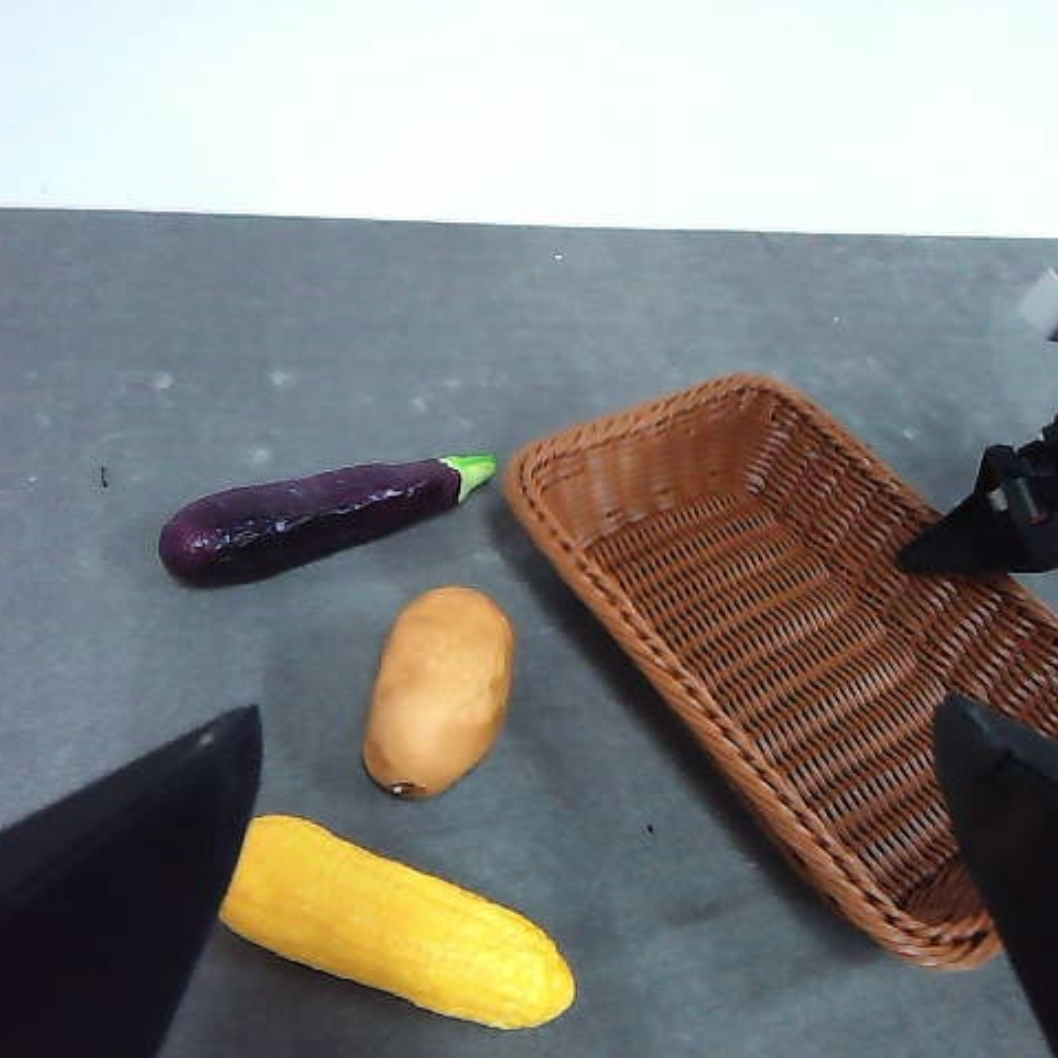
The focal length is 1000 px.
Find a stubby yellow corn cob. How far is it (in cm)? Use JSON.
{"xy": [322, 902], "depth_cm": 33.7}
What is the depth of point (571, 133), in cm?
76.4
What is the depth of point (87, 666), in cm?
43.1
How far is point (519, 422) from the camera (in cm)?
61.7
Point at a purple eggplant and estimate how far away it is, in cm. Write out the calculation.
Position in the image: (258, 530)
Edges: (319, 474), (337, 549)
Size in pixels = √((337 − 319)² + (549 − 474)²) = 77 px
Actual size ≈ 3.8 cm
Depth = focal length × actual size ÷ size in pixels = 1000 × 3.8 ÷ 77 = 49.4 cm
